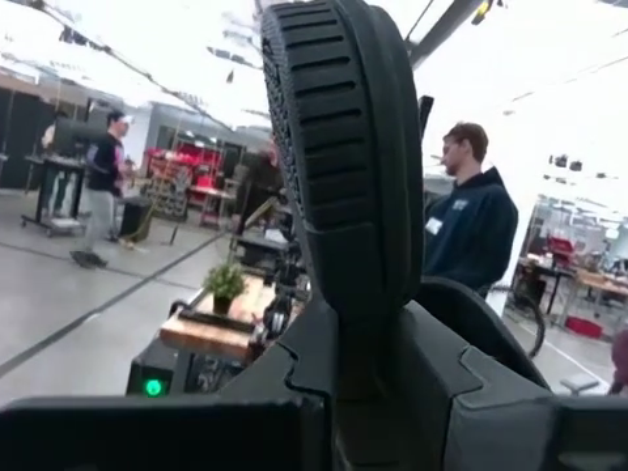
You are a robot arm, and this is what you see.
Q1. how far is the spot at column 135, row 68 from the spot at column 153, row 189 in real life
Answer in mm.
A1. 1496 mm

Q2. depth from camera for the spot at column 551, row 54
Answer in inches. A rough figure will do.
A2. 156 in

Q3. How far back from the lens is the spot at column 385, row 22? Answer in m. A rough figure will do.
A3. 0.08 m

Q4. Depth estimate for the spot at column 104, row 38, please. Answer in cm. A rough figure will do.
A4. 502 cm

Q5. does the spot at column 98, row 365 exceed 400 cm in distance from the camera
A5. No

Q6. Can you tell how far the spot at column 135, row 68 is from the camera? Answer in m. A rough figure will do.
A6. 5.14 m

